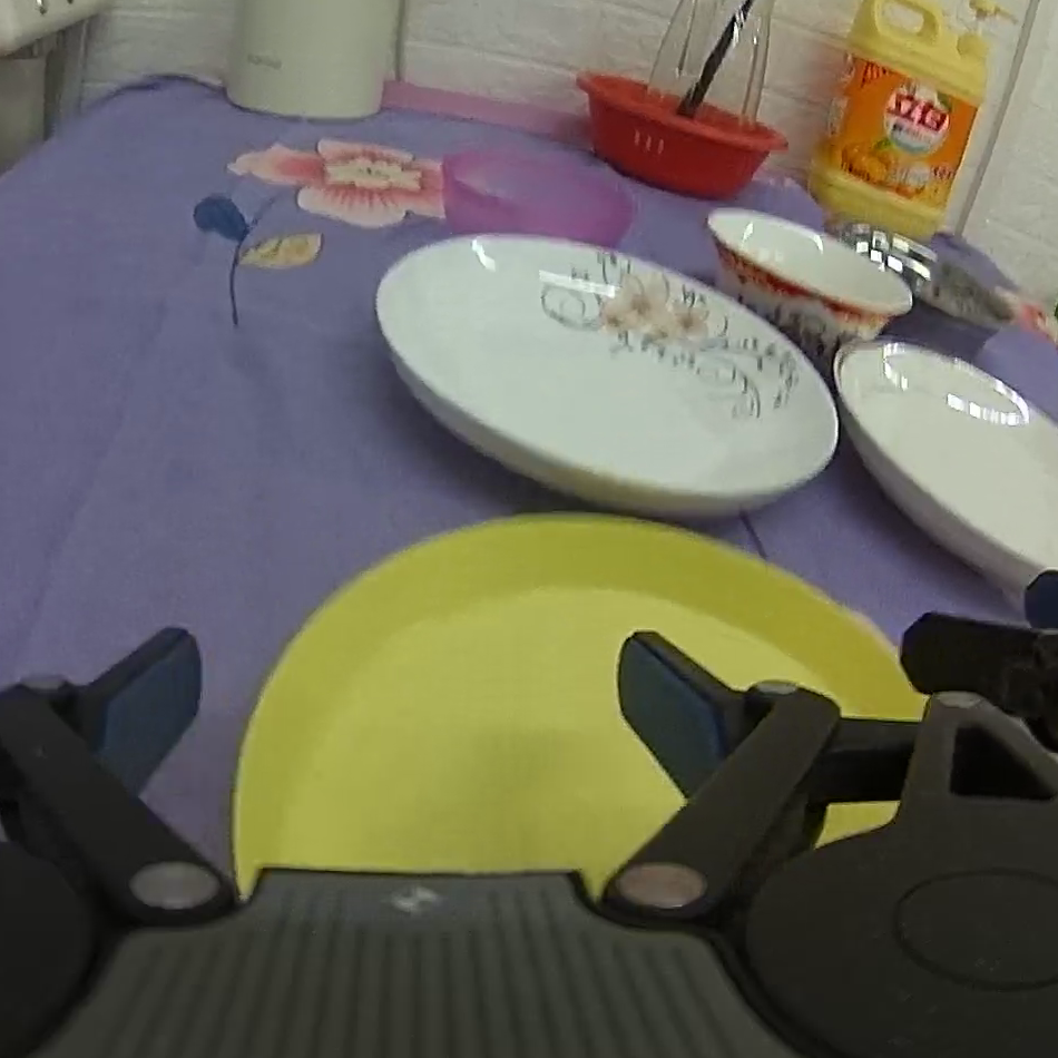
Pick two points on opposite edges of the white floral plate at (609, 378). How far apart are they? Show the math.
Real size ≈ 17.1 cm
Edges: (377, 301), (833, 453)
Size in pixels = sqrt((833 - 377)^2 + (453 - 301)^2) = 481 px
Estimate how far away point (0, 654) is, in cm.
17.7
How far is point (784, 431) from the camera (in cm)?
29.9
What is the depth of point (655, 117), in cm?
57.1
